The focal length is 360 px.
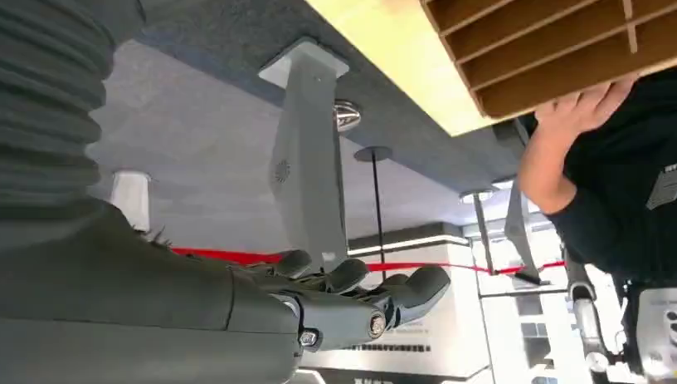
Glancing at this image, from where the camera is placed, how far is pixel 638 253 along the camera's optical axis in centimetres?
78.6

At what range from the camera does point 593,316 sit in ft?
5.119

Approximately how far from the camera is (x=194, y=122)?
212.0 cm

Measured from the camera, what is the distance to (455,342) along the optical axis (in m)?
4.740

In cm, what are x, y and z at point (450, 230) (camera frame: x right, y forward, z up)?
(162.5, 522.0, -56.3)

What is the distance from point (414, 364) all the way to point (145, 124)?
180.86 inches

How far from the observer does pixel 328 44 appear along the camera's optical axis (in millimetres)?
1508

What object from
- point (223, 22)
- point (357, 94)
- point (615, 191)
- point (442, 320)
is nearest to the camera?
point (615, 191)

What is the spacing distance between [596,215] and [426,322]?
15.486 feet

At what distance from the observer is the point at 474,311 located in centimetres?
503.4

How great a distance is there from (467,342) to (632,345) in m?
3.622

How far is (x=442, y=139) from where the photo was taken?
252.0 cm

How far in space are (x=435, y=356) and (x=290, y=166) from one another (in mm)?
4421

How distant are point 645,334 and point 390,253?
3.931 m

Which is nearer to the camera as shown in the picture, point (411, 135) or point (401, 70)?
point (401, 70)

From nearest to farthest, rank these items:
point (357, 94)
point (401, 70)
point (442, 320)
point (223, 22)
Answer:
1. point (401, 70)
2. point (223, 22)
3. point (357, 94)
4. point (442, 320)

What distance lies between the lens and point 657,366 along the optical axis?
4.496ft

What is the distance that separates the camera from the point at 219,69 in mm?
1635

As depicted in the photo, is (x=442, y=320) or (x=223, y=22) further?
(x=442, y=320)

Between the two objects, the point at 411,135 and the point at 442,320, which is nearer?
the point at 411,135

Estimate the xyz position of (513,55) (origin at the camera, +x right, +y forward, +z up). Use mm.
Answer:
(122, 249, 95)

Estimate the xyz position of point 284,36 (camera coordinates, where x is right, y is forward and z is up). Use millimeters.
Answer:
(-220, 1452, 626)

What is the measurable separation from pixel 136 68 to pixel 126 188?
158.0 cm
